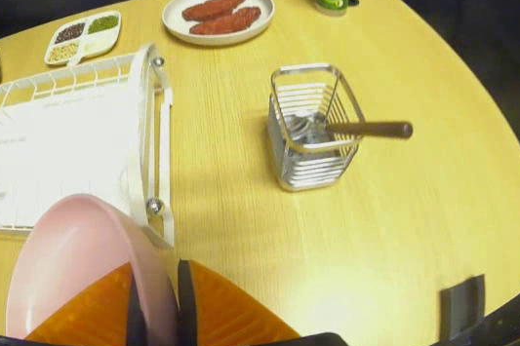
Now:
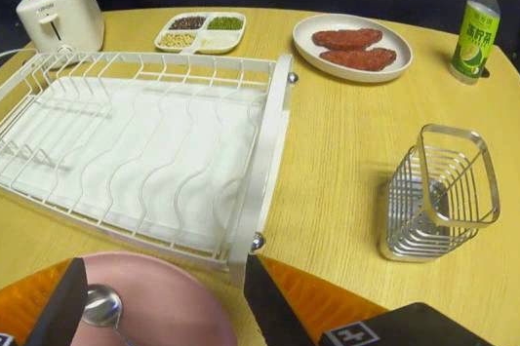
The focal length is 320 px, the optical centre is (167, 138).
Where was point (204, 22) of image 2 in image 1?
[84, 28]
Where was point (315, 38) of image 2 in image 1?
[185, 15]
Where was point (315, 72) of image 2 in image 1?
[188, 46]
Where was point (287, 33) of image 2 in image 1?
[158, 18]
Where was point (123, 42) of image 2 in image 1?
[17, 67]
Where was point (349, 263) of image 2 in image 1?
[256, 203]
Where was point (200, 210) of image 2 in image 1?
[118, 194]
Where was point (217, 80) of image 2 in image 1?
[99, 81]
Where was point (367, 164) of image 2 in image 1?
[249, 114]
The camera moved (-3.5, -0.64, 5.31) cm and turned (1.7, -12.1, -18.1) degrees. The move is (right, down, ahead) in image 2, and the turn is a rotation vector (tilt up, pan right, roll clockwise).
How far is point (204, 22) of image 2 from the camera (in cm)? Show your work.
Same point in image 1: (84, 28)
Lens distortion: too large to triangulate
Depth by eye ≈ 57.3 cm
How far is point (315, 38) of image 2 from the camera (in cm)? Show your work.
Same point in image 1: (185, 15)
Lens distortion: too large to triangulate
Depth by eye ≈ 46.9 cm
